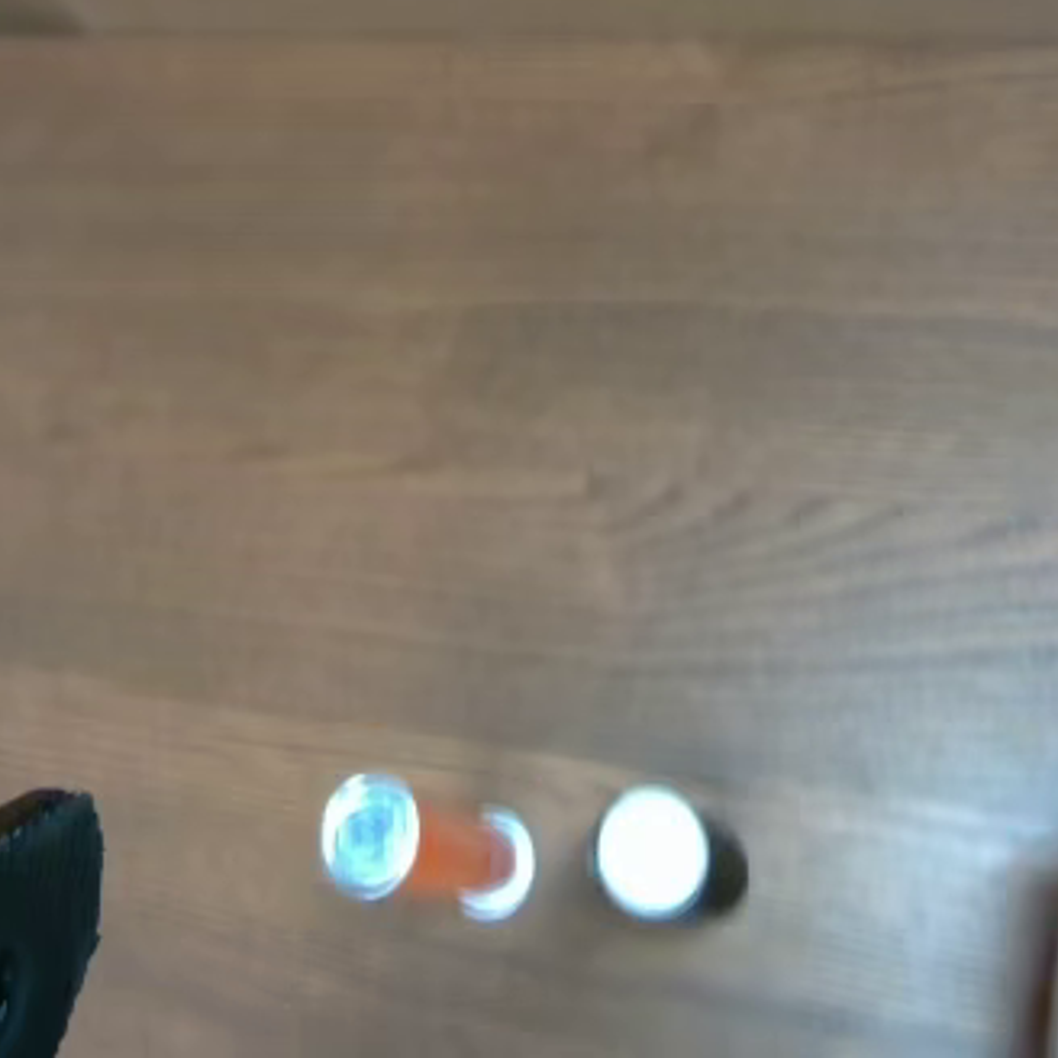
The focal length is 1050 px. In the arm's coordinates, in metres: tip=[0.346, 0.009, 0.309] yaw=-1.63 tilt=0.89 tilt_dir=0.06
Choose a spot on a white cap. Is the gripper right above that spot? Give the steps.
White cap: pixel (653, 833)
Where the gripper would land: (708, 925)
Offset right in the image ≈ -0.011 m
Offset up in the image ≈ 0.021 m
Image right, in the arm's axes = (cos(yaw), sin(yaw)) = (cos(-1.63), sin(-1.63)) = (-0.059, -0.998)
Image up, in the arm's axes = (-sin(yaw), cos(yaw)) = (0.998, -0.059)
Move = offset right × image right + offset up × image up = -0.011 × (-0.059, -0.998) + 0.021 × (0.998, -0.059) = (0.022, 0.010) m
Target = tip + move = (0.346, 0.009) + (0.022, 0.010) = (0.368, 0.019) m
Length of the move = √(0.022² + 0.010²) = 0.024 m
Lined up (within 0.02 m)? 0.024 ≥ 0.02, so no
